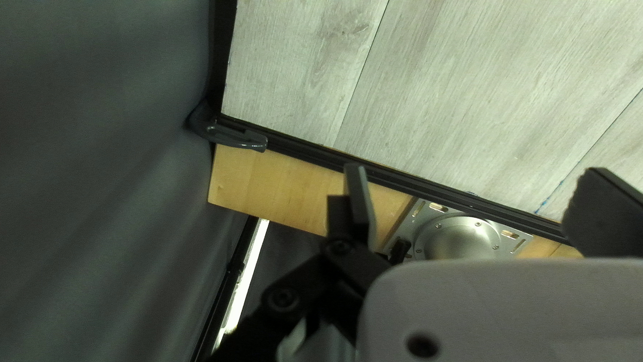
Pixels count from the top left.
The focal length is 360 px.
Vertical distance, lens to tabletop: 43 cm
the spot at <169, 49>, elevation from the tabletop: 8 cm
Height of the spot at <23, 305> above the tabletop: 30 cm
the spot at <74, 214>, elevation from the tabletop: 24 cm
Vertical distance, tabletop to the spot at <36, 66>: 23 cm
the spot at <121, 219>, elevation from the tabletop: 20 cm
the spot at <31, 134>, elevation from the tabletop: 25 cm
